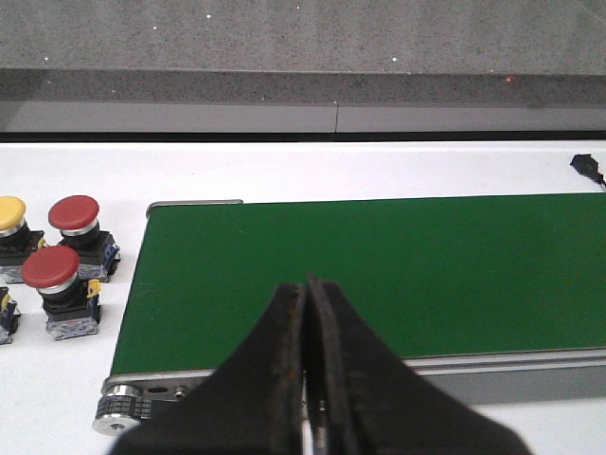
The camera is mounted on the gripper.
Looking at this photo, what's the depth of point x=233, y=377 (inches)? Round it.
3 in.

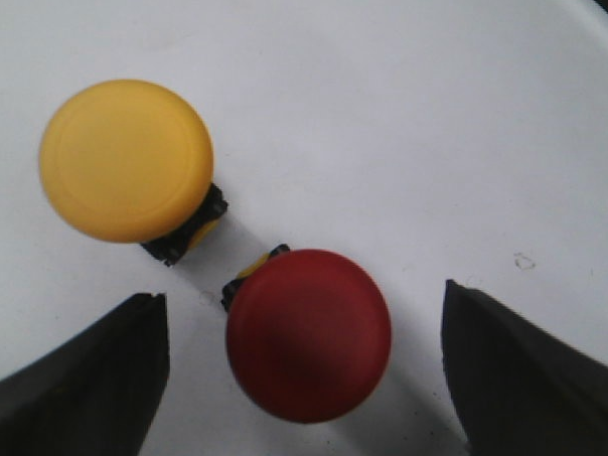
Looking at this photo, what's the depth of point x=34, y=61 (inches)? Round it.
7 in.

